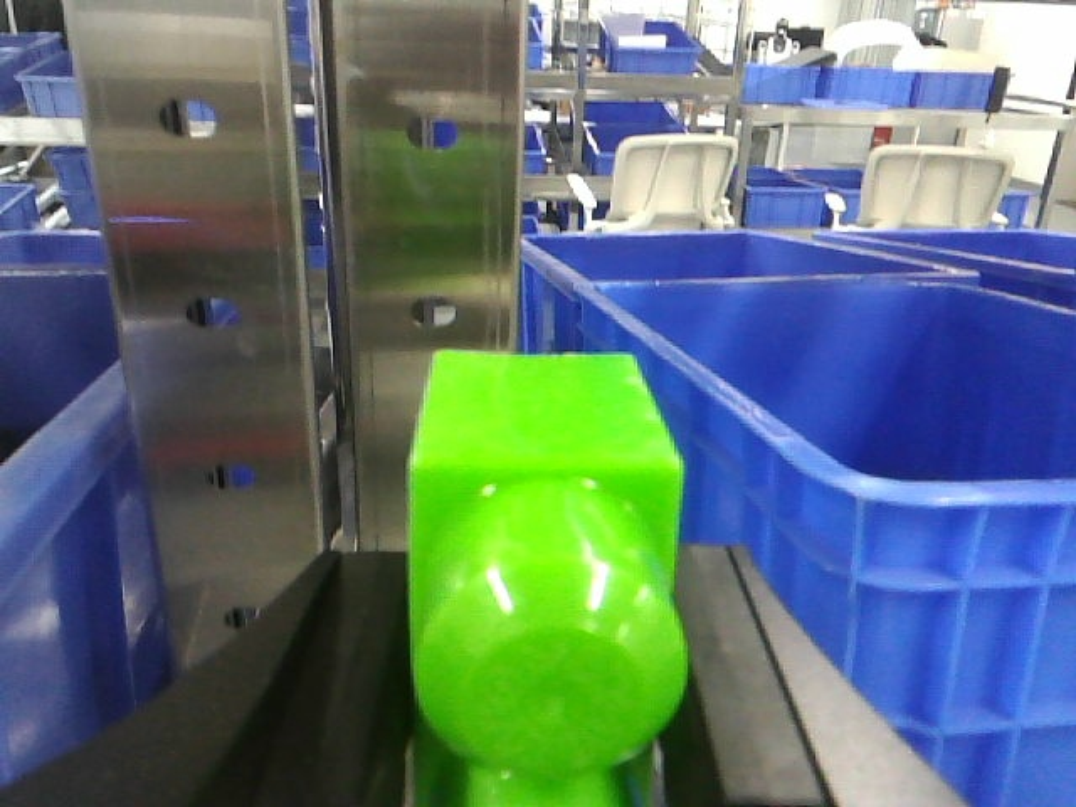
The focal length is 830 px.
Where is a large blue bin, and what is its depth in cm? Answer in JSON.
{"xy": [876, 429], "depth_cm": 67.0}
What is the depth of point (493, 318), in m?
0.24
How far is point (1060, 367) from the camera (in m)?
0.54
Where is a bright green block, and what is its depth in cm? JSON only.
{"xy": [550, 651], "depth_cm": 7.9}
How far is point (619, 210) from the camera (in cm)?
234.9
